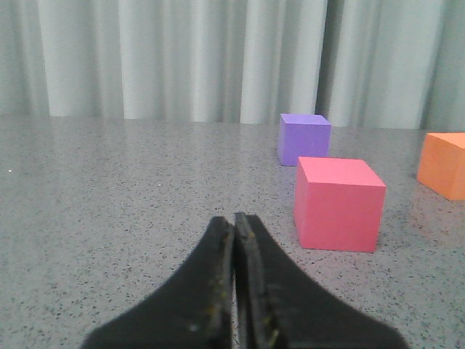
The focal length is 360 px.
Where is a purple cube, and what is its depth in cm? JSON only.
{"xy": [304, 138], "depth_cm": 47.4}
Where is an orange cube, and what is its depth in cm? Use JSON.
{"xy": [445, 163], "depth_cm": 40.8}
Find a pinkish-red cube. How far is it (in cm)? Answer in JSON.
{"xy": [339, 202], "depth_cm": 28.4}
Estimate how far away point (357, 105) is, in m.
0.721
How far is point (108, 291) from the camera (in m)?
0.243
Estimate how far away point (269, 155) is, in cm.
52.4
